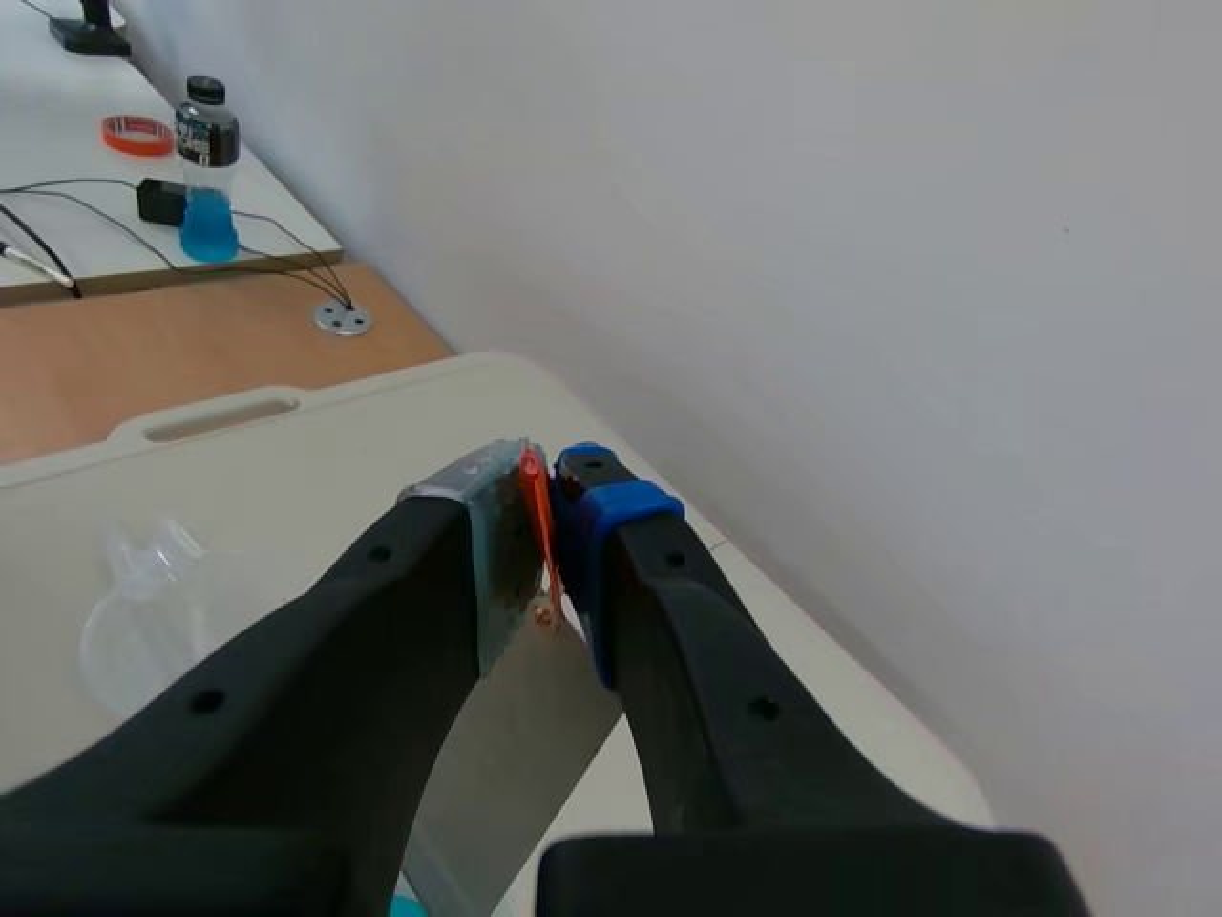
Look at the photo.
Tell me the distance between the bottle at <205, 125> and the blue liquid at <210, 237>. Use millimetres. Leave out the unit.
159
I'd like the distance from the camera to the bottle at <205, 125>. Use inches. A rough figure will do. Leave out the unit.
34
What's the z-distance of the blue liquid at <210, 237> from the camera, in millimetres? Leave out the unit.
970
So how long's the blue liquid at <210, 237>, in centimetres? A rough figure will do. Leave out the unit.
9
